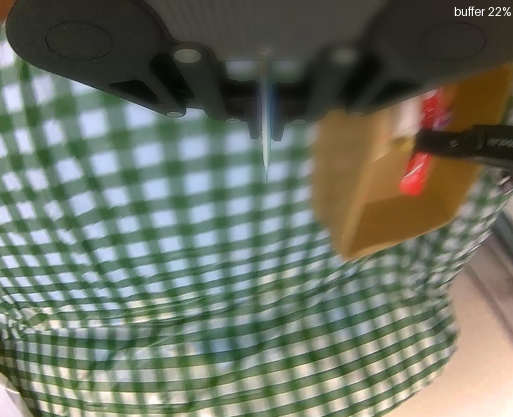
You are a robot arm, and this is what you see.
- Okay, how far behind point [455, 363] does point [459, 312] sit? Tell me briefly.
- That's about 159 mm.
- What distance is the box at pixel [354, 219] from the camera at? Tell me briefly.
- That's 325 mm.
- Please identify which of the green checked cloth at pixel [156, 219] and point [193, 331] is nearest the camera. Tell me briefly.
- The green checked cloth at pixel [156, 219] is nearer the lens.
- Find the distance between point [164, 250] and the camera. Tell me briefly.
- That's 433 mm.
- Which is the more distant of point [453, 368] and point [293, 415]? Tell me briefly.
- Point [453, 368], it's more distant.
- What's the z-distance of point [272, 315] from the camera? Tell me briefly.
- About 592 mm.
